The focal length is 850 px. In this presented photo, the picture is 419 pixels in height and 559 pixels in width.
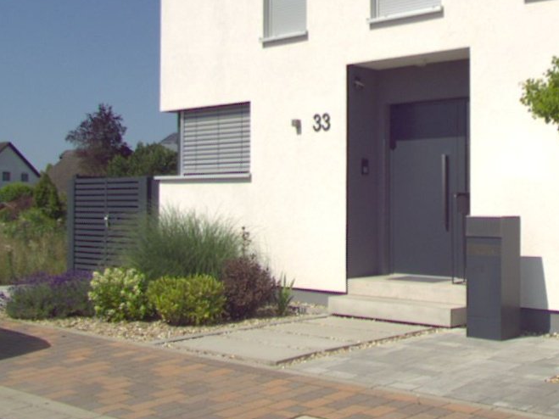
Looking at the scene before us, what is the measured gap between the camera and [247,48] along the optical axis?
37.0ft

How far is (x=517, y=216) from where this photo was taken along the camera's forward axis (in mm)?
8419

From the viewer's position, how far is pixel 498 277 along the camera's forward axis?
309 inches

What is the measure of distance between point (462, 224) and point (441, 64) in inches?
72.9

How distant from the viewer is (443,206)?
390 inches

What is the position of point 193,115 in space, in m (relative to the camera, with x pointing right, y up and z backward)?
(-1.22, 1.31, -12.27)

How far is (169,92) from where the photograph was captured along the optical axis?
1247 centimetres

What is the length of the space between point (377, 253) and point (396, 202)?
654mm

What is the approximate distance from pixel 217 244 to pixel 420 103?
9.76 ft

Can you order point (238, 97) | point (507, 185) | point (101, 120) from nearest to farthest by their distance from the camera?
point (507, 185) → point (238, 97) → point (101, 120)

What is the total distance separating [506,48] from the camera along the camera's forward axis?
8504 millimetres

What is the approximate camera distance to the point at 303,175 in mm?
10547

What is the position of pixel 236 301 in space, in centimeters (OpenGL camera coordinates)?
(-47, -101, -966)

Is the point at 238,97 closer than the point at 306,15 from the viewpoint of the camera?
No

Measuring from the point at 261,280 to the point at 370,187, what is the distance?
5.85 ft

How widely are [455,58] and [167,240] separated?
13.4 feet

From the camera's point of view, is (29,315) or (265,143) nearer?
(29,315)

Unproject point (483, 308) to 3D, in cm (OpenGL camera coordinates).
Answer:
(196, -92, -799)

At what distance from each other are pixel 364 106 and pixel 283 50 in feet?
4.37

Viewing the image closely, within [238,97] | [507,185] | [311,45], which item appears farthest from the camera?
[238,97]

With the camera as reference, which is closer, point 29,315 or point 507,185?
point 507,185

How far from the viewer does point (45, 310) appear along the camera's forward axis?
998cm

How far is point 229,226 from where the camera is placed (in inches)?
447
